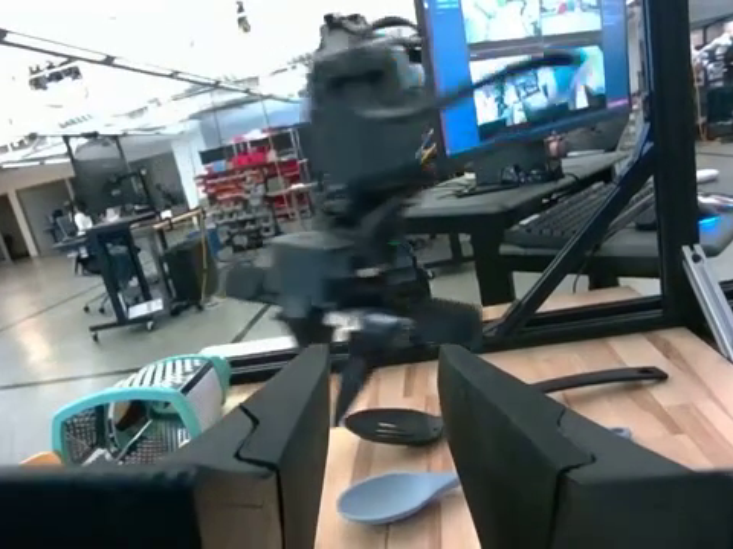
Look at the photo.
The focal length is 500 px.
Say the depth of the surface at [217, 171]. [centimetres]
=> Depth: 508.2 centimetres.
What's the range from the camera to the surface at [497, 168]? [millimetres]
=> 1134 millimetres or so.
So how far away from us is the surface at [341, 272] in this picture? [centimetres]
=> Estimated at 28.2 centimetres.
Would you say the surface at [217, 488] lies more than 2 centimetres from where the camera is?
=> Yes.
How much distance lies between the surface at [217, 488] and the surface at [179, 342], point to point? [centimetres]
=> About 377.0 centimetres apart.
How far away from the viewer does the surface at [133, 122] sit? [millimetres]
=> About 5000 millimetres from the camera.
